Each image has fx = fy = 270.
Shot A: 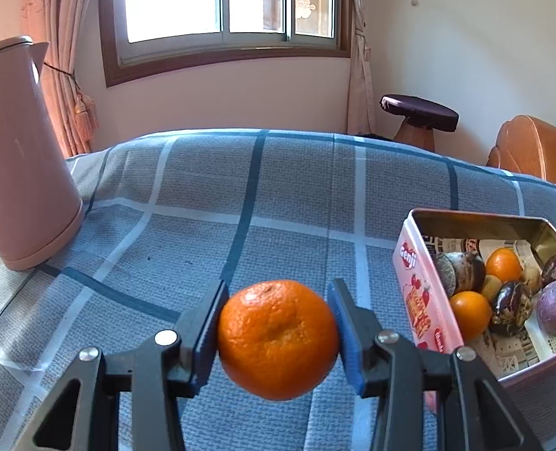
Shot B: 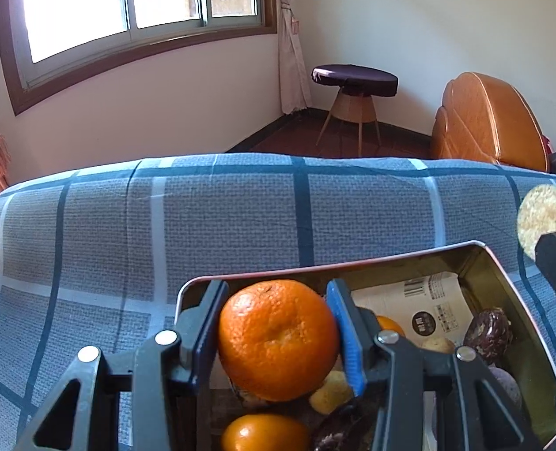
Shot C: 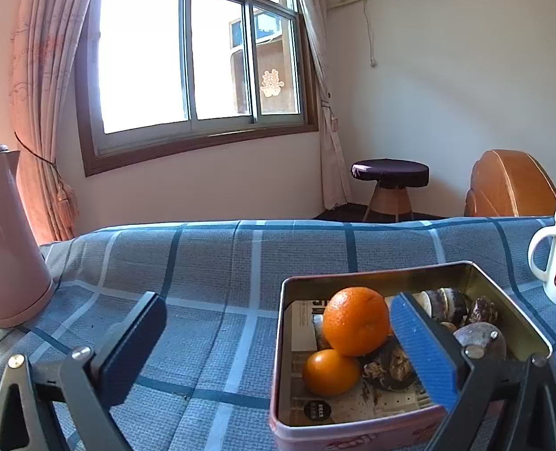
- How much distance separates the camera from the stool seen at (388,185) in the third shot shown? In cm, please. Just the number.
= 183.4
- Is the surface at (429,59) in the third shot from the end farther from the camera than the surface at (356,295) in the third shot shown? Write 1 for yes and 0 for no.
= 1
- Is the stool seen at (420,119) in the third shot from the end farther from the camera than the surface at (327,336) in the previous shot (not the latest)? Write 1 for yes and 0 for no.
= 1
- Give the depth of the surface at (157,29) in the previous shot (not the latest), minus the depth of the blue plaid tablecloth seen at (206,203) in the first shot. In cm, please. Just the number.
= 72.3
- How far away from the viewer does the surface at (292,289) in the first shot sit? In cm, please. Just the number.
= 9.6
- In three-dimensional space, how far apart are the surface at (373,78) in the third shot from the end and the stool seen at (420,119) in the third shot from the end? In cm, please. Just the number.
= 81.0
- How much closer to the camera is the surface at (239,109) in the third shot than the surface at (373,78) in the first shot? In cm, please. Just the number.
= 45.3
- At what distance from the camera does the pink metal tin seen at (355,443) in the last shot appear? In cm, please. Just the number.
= 10.7
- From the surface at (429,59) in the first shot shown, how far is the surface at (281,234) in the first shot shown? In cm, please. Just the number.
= 237.9
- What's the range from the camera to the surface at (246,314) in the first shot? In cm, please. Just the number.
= 8.8
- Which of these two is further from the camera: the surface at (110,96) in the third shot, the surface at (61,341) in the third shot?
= surface at (110,96) in the third shot
